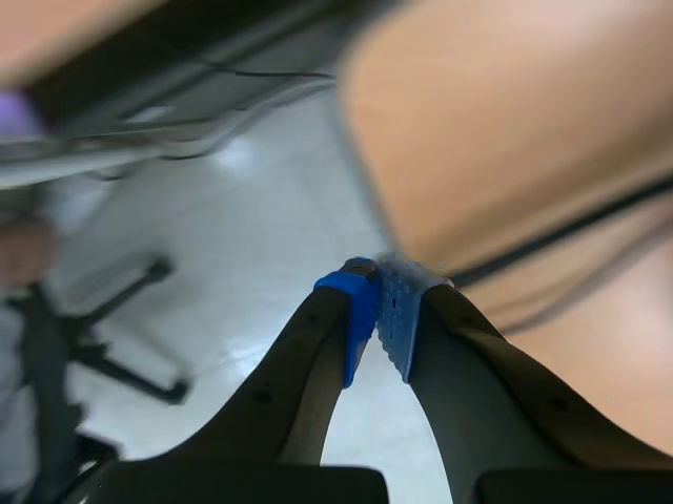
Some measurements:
Can you estimate how far the spot at pixel 222,375 is from the spot at pixel 137,225 (millimeters)? -> about 489mm
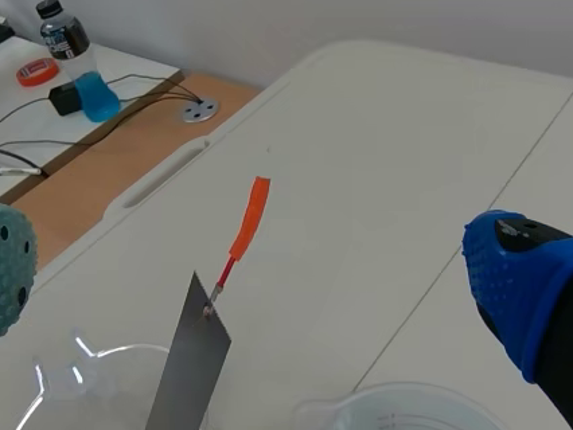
Can you estimate how far the spot at pixel 230,20 is from the spot at pixel 211,50 (millimeters)? -> about 106mm
